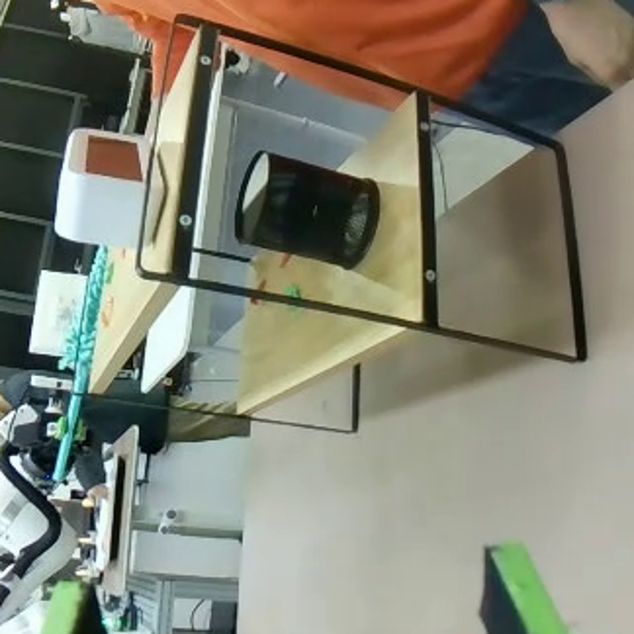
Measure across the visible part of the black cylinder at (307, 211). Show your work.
Physical size ~ 7.6 cm
Opposite edges: (297, 254), (318, 167)
Size in pixels = sqrt((318 - 297)**2 + (254 - 167)**2) = 89 px
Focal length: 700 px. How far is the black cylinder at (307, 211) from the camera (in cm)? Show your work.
Distance = focal length * physical size / size in pixels = 700 * 7.6 / 89 = 59.8 cm
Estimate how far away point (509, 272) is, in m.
0.640
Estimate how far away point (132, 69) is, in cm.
618.0
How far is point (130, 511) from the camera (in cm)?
226.6
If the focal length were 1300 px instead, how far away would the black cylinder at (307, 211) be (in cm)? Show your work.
Distance = focal length * physical size / size in pixels = 1300 * 7.6 / 89 = 111.0 cm
